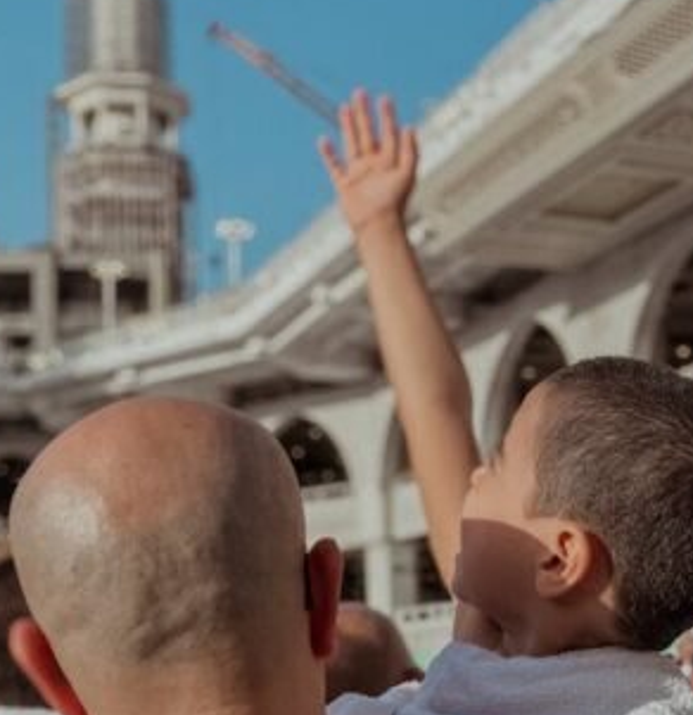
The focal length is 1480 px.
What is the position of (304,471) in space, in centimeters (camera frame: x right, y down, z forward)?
(-119, 327, 4236)

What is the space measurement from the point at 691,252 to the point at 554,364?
22.5 feet

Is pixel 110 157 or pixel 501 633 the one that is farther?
pixel 110 157

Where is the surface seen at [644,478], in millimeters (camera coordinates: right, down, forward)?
(301, 122, 1478)

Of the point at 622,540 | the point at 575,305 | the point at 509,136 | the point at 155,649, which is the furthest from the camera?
the point at 575,305

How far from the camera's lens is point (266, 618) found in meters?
1.17

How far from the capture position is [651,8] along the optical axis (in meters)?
15.3

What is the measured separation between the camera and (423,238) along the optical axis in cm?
2209

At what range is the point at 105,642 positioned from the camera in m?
1.16

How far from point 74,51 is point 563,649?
221ft

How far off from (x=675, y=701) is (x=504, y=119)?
56.8 feet

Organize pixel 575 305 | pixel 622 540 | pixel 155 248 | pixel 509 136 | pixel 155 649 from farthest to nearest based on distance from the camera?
pixel 155 248 → pixel 575 305 → pixel 509 136 → pixel 622 540 → pixel 155 649

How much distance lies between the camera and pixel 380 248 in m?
2.44

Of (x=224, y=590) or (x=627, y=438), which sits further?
(x=627, y=438)

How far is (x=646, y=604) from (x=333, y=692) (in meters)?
1.10

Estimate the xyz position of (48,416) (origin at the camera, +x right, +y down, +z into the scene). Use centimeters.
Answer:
(-705, 143, 3542)

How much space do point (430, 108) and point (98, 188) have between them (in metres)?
40.9

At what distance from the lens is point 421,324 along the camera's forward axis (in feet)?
7.42

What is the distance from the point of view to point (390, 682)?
2.54 m

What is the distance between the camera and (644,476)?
58.2 inches

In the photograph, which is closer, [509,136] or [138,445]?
[138,445]

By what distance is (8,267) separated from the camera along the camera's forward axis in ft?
171

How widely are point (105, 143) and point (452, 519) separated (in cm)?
6075
